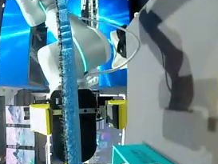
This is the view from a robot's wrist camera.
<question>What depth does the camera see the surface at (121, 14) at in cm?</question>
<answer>237.6 cm</answer>
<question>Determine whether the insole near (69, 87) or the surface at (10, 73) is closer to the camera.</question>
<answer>The insole near (69, 87)</answer>
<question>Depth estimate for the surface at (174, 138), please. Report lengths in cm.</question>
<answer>47.8 cm</answer>
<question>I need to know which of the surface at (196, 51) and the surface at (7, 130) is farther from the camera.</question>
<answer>The surface at (7, 130)</answer>
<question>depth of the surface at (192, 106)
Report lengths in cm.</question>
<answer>41.4 cm</answer>
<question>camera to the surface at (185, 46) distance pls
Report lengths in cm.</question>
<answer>44.9 cm</answer>
